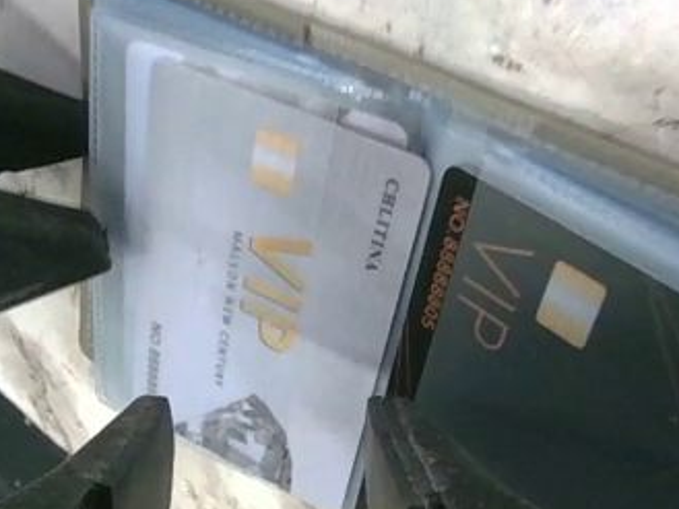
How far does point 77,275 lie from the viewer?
17.1 cm

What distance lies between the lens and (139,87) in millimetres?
166

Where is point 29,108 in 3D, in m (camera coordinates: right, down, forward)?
(-0.063, -0.029, 0.181)

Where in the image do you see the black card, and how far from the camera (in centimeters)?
(587,369), 13.1 centimeters

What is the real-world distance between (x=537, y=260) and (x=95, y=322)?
11.0 centimetres

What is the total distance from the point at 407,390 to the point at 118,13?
0.282 feet

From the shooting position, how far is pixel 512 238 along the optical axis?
0.437 ft

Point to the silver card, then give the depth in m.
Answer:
(256, 277), 0.167 m

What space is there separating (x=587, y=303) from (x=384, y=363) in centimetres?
4.3

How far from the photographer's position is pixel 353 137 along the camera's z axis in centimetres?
14.5

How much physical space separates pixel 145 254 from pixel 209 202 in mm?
23

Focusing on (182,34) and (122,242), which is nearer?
(182,34)

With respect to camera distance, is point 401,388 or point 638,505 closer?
point 638,505

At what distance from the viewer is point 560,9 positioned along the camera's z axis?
128 millimetres

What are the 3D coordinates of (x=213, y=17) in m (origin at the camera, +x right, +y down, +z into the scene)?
(-0.023, -0.042, 0.161)

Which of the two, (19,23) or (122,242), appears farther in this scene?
(19,23)

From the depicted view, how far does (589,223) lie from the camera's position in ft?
0.410

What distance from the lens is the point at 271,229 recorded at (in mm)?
161

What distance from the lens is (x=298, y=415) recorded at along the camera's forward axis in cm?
17.7
